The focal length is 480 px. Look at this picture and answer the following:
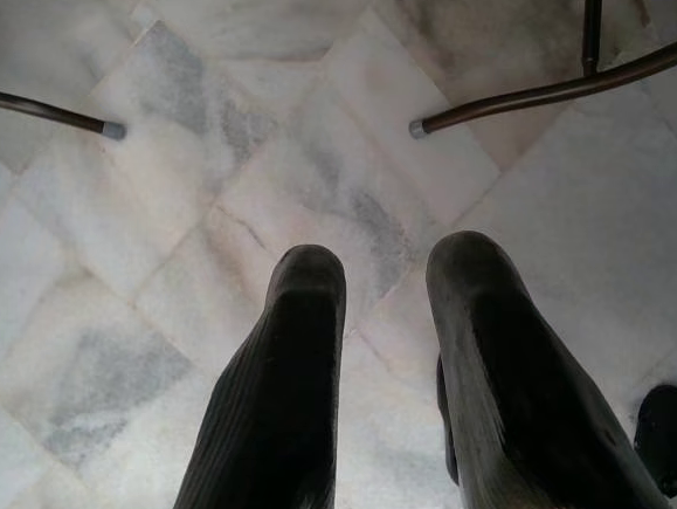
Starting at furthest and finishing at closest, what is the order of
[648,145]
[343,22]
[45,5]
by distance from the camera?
[45,5] → [343,22] → [648,145]

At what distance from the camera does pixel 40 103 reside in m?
0.702

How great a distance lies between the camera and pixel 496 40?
2.247 feet

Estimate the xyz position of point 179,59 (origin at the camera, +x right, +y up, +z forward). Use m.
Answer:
(-0.254, 0.313, 0.760)

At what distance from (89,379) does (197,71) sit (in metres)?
0.511

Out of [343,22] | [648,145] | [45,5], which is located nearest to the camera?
[648,145]

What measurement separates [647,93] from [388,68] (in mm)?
371

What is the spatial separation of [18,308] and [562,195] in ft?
2.817

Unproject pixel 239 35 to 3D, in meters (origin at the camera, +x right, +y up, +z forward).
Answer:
(-0.156, 0.345, 0.745)

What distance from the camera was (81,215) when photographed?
76.9 cm

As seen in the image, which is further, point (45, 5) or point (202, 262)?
point (45, 5)

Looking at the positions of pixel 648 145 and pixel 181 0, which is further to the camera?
pixel 181 0

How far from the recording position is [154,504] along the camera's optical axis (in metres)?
0.733

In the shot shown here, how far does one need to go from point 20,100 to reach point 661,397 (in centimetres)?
99.3

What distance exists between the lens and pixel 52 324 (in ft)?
2.521

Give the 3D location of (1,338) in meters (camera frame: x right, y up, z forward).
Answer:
(-0.540, -0.135, 0.781)

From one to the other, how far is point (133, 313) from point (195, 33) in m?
0.453

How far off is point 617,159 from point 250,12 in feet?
1.959

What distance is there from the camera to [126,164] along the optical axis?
0.762 metres

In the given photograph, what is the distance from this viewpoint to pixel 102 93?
2.560ft

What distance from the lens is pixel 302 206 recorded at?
2.348 feet

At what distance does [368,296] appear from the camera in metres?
0.695
